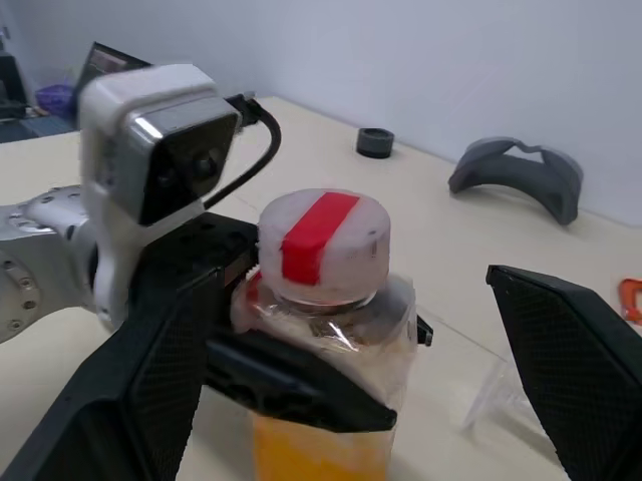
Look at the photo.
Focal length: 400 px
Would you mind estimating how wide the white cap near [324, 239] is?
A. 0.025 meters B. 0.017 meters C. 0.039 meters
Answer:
C.
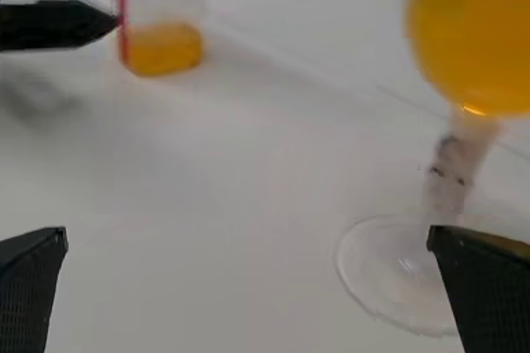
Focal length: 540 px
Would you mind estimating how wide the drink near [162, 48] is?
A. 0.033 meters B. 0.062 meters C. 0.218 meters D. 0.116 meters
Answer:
A.
